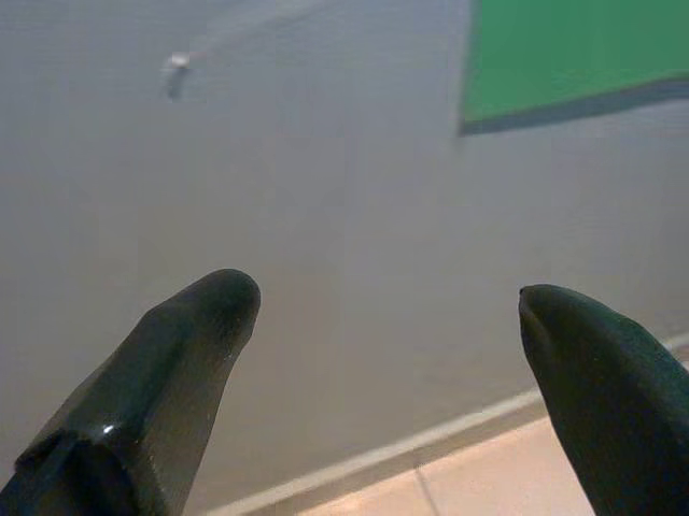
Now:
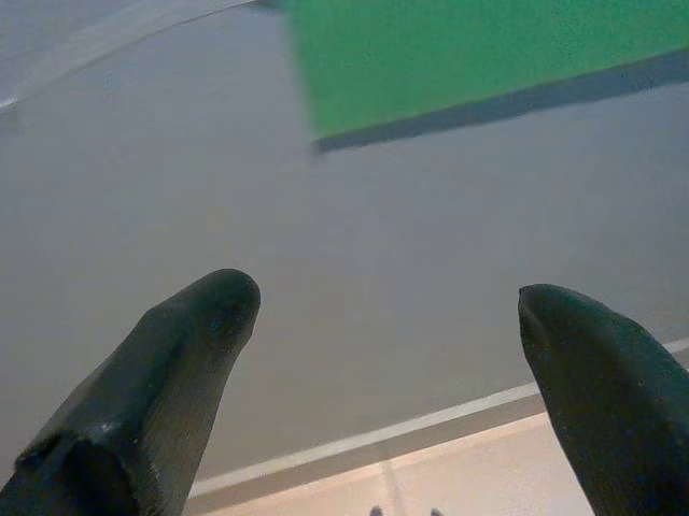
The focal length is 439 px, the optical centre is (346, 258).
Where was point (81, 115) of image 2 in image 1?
[280, 113]
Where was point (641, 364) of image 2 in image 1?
on the gripper
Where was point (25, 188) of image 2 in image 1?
[197, 190]
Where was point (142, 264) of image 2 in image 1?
[279, 274]
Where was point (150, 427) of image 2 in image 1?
on the gripper
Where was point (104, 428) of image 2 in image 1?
on the gripper
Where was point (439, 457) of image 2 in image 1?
[480, 468]
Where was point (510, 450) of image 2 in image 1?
[548, 457]
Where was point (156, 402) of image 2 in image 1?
on the gripper
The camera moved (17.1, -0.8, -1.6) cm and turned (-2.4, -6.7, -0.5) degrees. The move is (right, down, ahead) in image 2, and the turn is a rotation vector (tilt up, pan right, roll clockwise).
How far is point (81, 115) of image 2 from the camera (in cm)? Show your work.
In image 1: (280, 113)
Lens distortion: small
Corrected for the turn = (280, 113) rotated by (2.4, 6.7, 0.5) degrees = (333, 94)
Disparity in x = 333 - 81 = 252 px
Pixels from centre = 333 - 346 = -13 px
Depth = (focal length * move right - pixels from centre * move ahead) / disparity = (439 * 17.1 - (-13) * (-1.6)) / 252 = (7506.9 - 20.8) / 252 = 7486.1 / 252 = 29.7 cm
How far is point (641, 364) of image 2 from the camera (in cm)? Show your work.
In image 1: it moves with the camera, so can't triangulate
Estimated depth ≈ 6.6 cm
